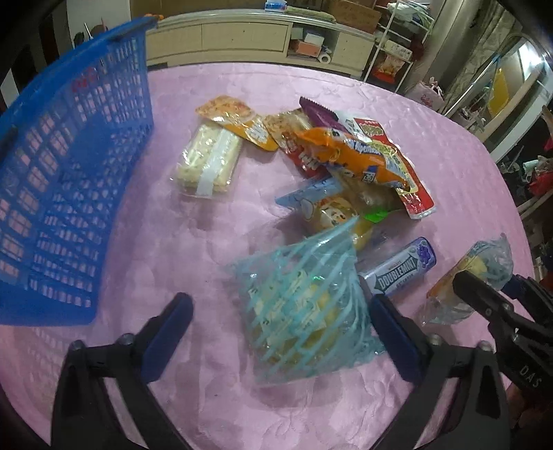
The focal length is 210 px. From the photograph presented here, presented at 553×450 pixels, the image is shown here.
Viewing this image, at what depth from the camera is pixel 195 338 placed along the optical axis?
0.113 m

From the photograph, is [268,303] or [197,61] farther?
[197,61]

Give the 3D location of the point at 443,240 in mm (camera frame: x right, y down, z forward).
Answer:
(172, 9, 174)

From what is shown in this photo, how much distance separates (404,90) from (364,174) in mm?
1765

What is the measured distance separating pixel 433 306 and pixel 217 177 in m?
0.190

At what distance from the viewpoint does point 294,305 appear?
0.089 meters

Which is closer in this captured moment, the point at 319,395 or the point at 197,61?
the point at 319,395

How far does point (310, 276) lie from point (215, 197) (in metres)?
0.101

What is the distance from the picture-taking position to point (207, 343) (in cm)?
11.3

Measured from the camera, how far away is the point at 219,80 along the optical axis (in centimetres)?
23.6

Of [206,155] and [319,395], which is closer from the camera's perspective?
[319,395]

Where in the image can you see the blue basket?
[69,194]

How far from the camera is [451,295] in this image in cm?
10.7

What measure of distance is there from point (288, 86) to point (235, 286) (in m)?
0.265

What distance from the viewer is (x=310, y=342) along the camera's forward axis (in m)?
0.084

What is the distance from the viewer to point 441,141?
266 mm

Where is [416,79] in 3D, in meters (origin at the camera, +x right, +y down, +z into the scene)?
(1.042, -1.156, 1.036)

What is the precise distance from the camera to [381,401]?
106 mm
